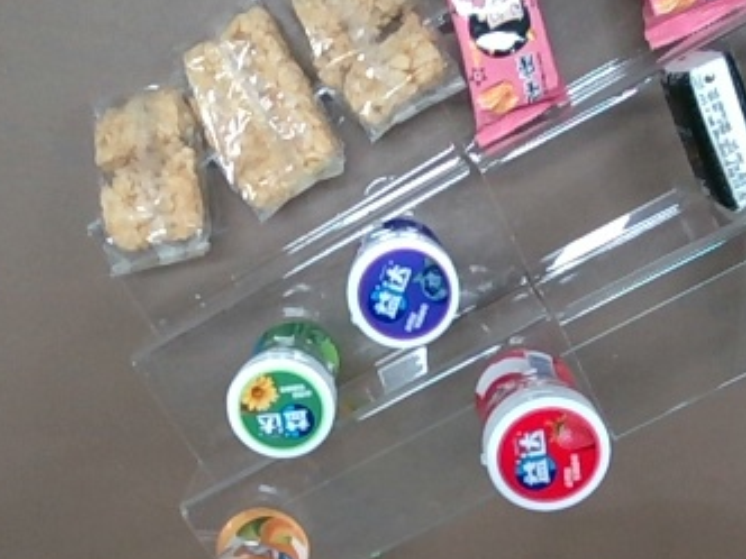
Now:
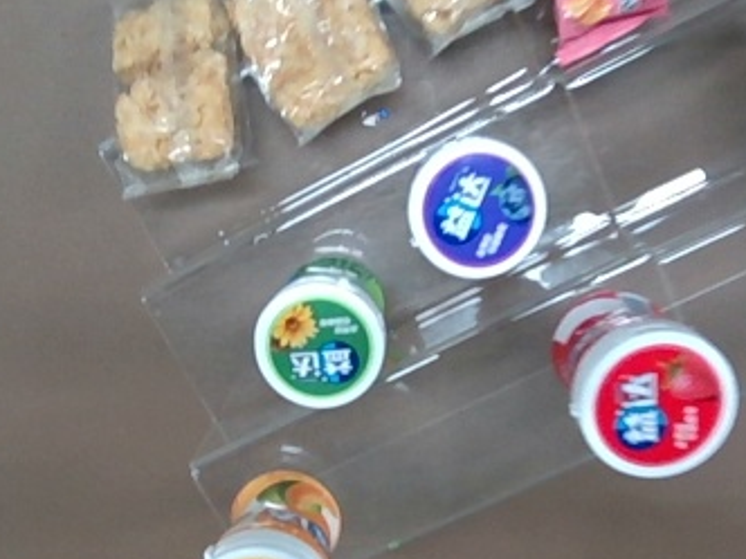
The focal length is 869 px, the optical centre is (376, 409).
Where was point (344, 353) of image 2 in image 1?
[302, 413]
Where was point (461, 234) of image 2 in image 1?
[391, 314]
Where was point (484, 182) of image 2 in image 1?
[406, 272]
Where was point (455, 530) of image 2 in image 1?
[418, 540]
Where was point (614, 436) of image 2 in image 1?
[516, 480]
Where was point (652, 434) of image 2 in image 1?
[545, 477]
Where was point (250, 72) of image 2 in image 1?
[215, 159]
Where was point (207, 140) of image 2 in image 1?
[181, 224]
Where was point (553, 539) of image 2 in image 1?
[505, 544]
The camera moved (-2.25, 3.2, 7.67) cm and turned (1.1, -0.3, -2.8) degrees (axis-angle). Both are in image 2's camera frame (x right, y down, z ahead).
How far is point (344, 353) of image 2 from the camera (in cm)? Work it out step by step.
Same point in image 1: (302, 413)
Lens distortion: small
Without the rotation = (302, 413) rotated by (-1.1, 0.3, 2.8) degrees = (306, 426)
Shift in y = 426 - 353 = 73 px
Pixels from centre = 426 - 409 = 17 px
Depth = (focal length * move down - pixels from centre * move ahead) / shift = (869 * 3.2 - 17 * 7.67) / 73 = (2780.8 - 130.39) / 73 = 2650.41 / 73 = 36.3 cm
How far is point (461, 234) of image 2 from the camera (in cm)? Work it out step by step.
Same point in image 1: (391, 314)
Lens distortion: small
Without the rotation = (391, 314) rotated by (-1.1, 0.3, 2.8) degrees = (400, 332)
Shift in y = 332 - 234 = 98 px
Pixels from centre = 332 - 409 = -77 px
Depth = (focal length * move down - pixels from centre * move ahead) / shift = (869 * 3.2 - (-77) * 7.67) / 98 = (2780.8 - (-590.59)) / 98 = 3371.39 / 98 = 34.4 cm
